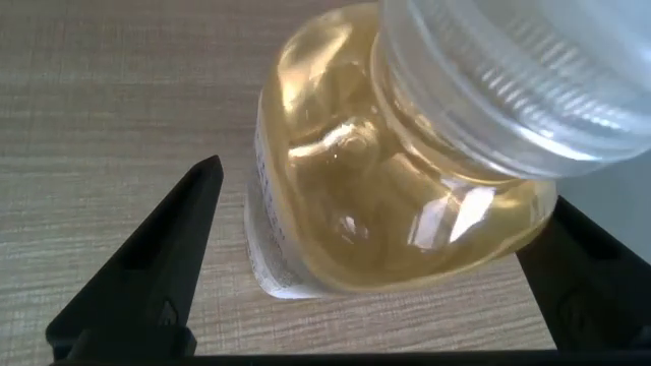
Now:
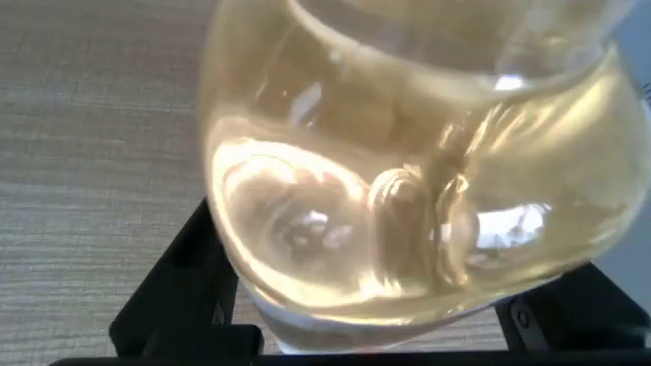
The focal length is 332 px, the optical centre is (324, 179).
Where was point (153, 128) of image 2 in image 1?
[137, 100]
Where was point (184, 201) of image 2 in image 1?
[175, 162]
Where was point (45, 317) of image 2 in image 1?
[66, 267]
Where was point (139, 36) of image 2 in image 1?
[113, 14]
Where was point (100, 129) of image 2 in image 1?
[89, 104]
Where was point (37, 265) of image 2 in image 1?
[51, 225]
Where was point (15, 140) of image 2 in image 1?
[12, 119]
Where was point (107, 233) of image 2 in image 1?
[109, 194]
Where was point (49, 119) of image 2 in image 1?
[39, 98]
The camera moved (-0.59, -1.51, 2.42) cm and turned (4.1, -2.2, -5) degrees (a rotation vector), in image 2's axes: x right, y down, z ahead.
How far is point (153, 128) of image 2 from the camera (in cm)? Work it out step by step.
Match in image 1: (137, 100)
Lens distortion: small
Corrected for the turn = (137, 100) rotated by (-4.1, 2.2, 5) degrees = (162, 111)
Parallax in y = 111 - 128 = -17 px
Pixels from centre = 111 - 179 = -68 px
Depth = (focal length * move down - pixels from centre * move ahead) / parallax = (332 * (-1.51) - (-68) * 2.42) / (-17) = (-501.32 - (-164.56)) / (-17) = -336.76 / (-17) = 19.8 cm
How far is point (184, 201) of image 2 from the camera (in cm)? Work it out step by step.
Match in image 1: (175, 162)
Lens distortion: small
Corrected for the turn = (175, 162) rotated by (-4.1, 2.2, 5) degrees = (191, 174)
Parallax in y = 174 - 201 = -27 px
Pixels from centre = 174 - 179 = -5 px
Depth = (focal length * move down - pixels from centre * move ahead) / parallax = (332 * (-1.51) - (-5) * 2.42) / (-27) = (-501.32 - (-12.1)) / (-27) = -489.22 / (-27) = 18.1 cm
